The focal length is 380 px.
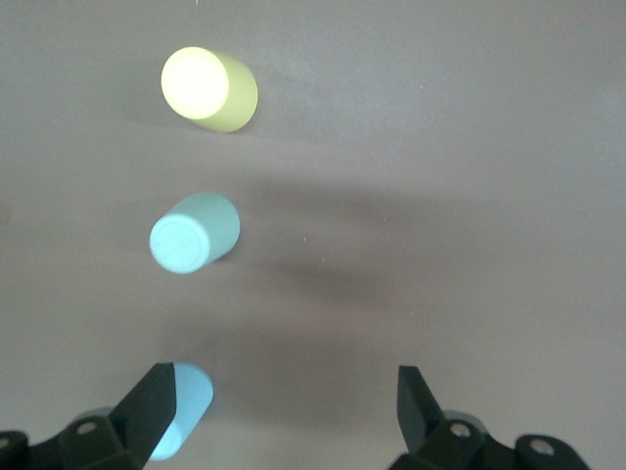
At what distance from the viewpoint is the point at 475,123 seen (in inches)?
15.17

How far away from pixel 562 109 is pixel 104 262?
52.4 centimetres

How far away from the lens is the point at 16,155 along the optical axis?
41.0cm

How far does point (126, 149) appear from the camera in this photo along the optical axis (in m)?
0.41

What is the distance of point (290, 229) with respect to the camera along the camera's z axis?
42.0cm

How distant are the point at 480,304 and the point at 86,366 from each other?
19.20 inches

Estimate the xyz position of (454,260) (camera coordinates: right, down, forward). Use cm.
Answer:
(15.5, 2.7, 42.1)

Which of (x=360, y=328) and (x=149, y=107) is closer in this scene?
(x=149, y=107)

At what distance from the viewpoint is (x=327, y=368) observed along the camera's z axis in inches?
18.12

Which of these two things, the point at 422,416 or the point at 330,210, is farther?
the point at 330,210

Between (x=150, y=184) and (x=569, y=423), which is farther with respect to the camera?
(x=569, y=423)

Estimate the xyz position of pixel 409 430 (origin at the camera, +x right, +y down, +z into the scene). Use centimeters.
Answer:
(3.2, 6.6, 12.8)

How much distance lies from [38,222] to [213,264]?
0.21m

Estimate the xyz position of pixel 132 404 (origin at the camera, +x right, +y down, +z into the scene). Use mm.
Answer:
(-58, 53, 118)

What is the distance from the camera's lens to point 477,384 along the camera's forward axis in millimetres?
457

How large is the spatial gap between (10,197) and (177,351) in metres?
0.26

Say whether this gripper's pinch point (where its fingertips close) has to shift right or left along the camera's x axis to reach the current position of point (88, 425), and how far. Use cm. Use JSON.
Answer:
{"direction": "left", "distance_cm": 5.6}

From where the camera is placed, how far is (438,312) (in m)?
0.44

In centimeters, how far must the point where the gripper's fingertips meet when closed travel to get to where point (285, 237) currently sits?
26.6

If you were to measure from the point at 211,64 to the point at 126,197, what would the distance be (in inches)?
7.69

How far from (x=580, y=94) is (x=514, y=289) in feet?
0.69

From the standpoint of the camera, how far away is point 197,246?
0.33 meters

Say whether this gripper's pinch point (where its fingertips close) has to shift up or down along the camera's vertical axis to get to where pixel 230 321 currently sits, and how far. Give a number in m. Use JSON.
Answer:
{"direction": "down", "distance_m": 0.041}

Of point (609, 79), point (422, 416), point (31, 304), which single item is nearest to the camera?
point (422, 416)

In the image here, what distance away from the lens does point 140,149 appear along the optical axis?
0.40 metres

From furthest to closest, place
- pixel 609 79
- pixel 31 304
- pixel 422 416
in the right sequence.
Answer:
pixel 31 304 → pixel 609 79 → pixel 422 416

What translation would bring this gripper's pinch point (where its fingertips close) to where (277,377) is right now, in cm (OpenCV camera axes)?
(-3.6, 11.4, 30.2)
